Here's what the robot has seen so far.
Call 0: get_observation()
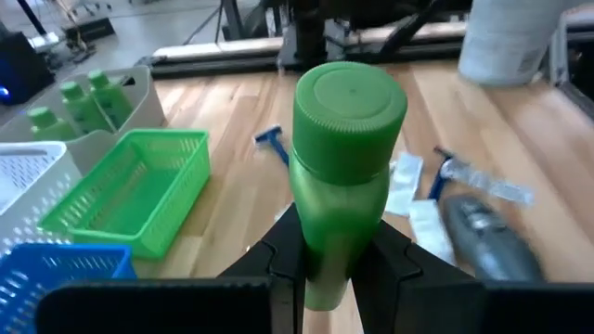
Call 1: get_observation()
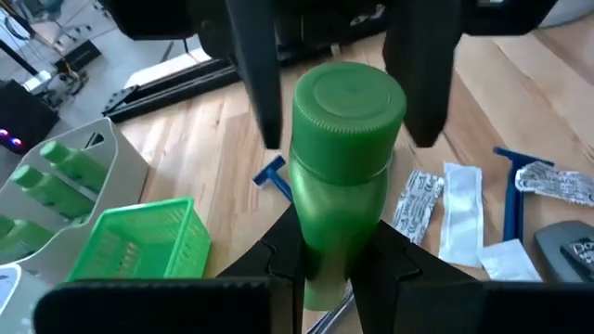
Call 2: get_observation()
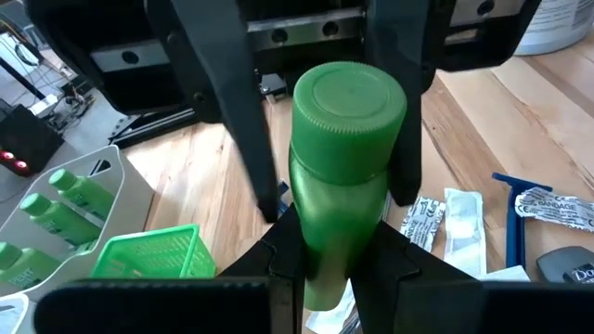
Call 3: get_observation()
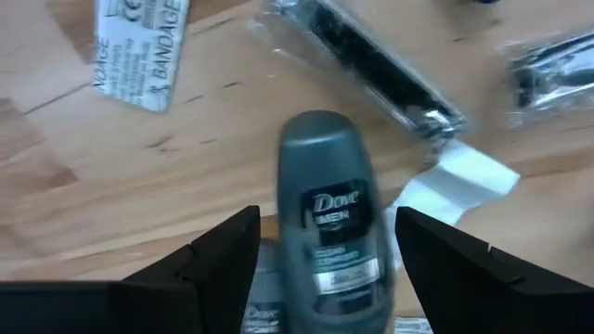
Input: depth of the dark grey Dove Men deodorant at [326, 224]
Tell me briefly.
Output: Roughly 10.8 centimetres.
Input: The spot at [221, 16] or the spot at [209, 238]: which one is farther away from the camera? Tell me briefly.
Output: The spot at [221, 16], it's more distant.
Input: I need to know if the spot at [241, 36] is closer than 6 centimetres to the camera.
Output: no
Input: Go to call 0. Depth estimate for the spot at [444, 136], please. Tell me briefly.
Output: Approximately 38.1 centimetres.
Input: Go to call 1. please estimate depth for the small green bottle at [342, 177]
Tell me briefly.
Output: Depth: 6.2 centimetres.
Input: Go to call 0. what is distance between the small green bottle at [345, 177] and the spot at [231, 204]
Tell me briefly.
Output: Roughly 29.4 centimetres in a straight line.
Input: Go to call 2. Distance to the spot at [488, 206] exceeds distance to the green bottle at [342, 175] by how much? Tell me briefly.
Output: The spot at [488, 206] sits 18.8 centimetres further back.
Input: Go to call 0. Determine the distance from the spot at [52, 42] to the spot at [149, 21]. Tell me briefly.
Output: About 113.1 centimetres, straight-line.
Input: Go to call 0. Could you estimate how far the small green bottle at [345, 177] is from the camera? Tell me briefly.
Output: It's about 6.3 centimetres away.
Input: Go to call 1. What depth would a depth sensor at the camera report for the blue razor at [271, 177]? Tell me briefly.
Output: 31.3 centimetres or so.
